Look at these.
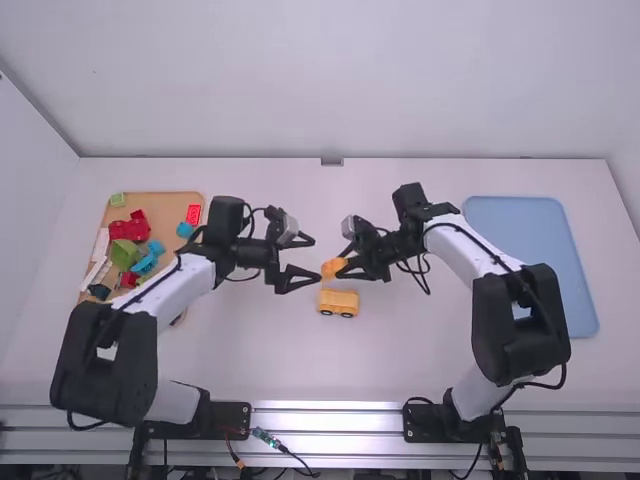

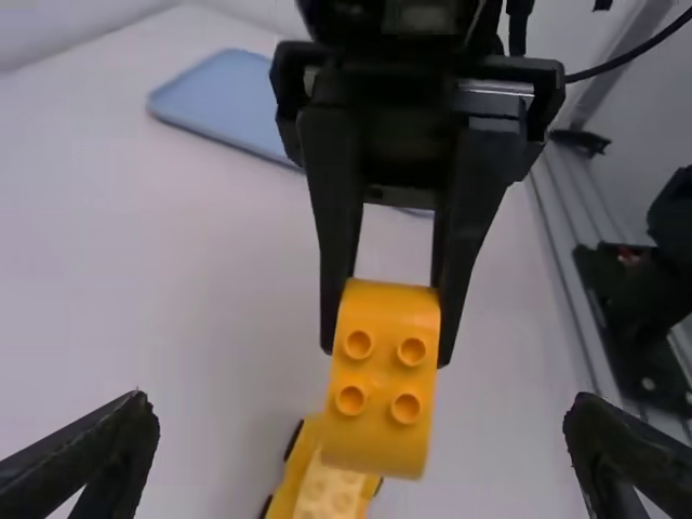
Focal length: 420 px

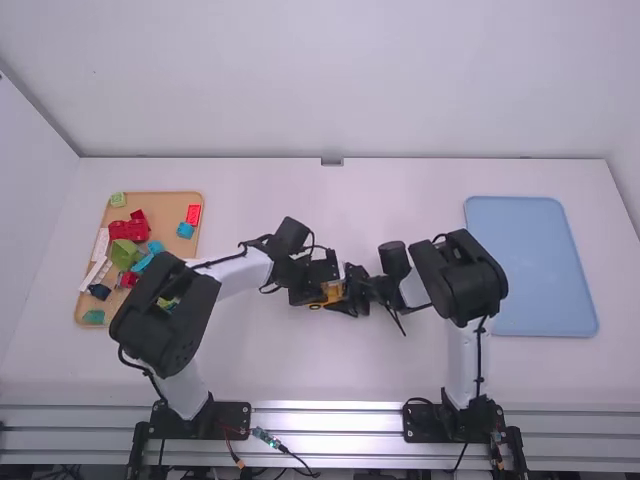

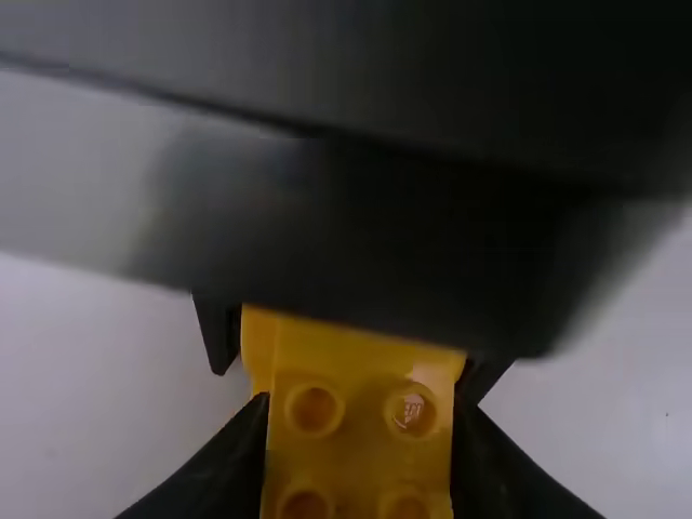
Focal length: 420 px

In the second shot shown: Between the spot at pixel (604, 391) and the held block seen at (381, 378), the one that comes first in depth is the held block seen at (381, 378).
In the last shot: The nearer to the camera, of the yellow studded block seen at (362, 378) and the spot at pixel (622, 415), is the yellow studded block seen at (362, 378).
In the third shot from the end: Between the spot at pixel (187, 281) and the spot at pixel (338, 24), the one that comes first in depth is the spot at pixel (338, 24).
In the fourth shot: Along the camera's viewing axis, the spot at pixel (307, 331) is 80 mm out.
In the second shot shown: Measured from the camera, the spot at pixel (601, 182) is 766 mm away.
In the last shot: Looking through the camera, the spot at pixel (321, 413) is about 80 mm away.
